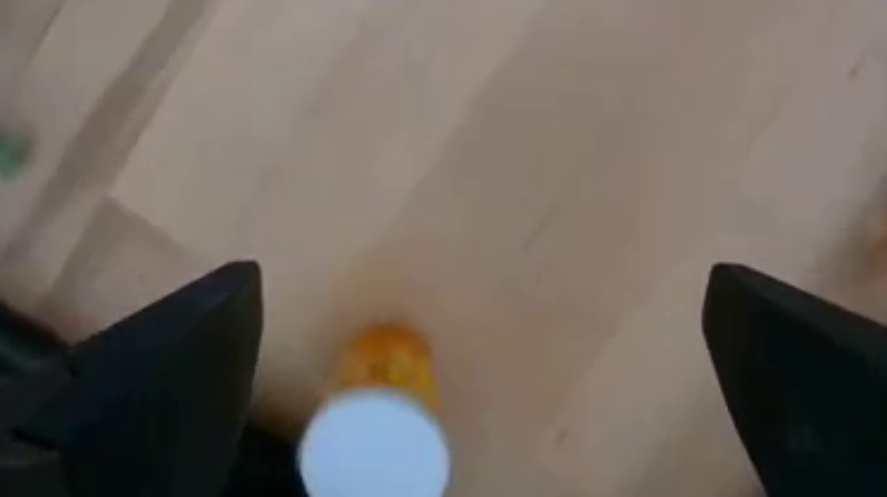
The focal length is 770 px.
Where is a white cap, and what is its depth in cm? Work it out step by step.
Position in the image: (374, 457)
Opposite edges: (298, 461), (448, 461)
Apparent size = 448 - 298 = 150 px
Physical size ~ 4.6 cm
Distance from the camera = focal length * physical size / apparent size = 770 * 4.6 / 150 = 23.6 cm
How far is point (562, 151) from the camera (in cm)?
28.3
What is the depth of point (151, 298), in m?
0.295
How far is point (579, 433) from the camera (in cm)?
30.3
